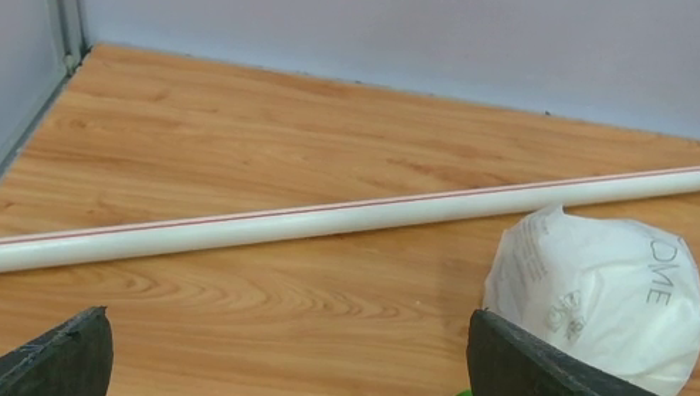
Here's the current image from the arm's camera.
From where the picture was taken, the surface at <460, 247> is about 54 cm away.
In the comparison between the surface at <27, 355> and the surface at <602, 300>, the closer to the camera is the surface at <27, 355>.
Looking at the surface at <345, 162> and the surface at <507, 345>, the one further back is the surface at <345, 162>.
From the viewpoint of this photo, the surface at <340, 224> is 51 cm away.
